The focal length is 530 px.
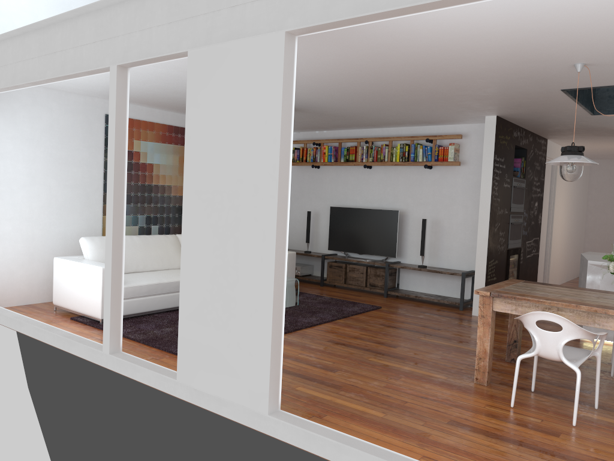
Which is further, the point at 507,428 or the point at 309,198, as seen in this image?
the point at 309,198

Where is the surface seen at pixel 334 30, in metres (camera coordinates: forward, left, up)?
(3.57, -0.18, 1.34)

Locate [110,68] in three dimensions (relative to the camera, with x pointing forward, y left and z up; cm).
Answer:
(383, 142, 117)

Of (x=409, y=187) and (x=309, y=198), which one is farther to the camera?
(x=309, y=198)

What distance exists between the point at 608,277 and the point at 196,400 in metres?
4.40

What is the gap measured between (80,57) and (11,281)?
3022mm

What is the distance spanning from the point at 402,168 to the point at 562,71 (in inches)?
146

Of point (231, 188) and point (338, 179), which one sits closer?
point (231, 188)

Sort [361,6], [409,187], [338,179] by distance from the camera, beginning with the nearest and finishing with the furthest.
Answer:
1. [361,6]
2. [409,187]
3. [338,179]

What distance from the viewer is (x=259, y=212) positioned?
9.72 feet

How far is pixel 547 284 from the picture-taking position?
464 centimetres

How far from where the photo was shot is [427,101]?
5.83 m

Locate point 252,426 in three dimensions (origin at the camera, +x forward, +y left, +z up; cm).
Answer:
(316, 32, -116)

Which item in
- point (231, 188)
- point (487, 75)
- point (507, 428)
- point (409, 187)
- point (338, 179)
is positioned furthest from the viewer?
point (338, 179)

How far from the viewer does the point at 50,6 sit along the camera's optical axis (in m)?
6.10

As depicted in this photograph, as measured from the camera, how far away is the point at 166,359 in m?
4.39

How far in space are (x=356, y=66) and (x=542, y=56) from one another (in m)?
1.45

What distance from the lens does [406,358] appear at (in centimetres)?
475

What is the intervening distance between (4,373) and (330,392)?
16.6ft

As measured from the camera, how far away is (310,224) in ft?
28.6

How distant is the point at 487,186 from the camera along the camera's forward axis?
662cm

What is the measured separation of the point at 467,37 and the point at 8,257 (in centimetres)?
526

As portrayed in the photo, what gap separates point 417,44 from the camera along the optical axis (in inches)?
149
